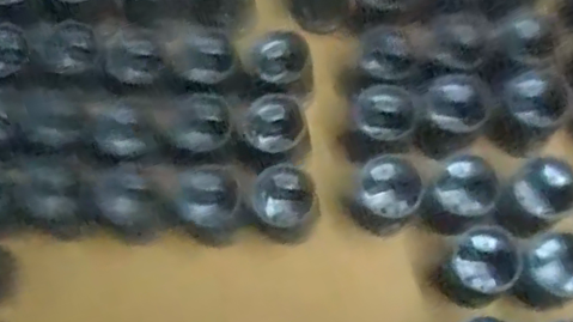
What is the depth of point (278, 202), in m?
1.000
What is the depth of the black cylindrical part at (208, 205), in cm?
106.1
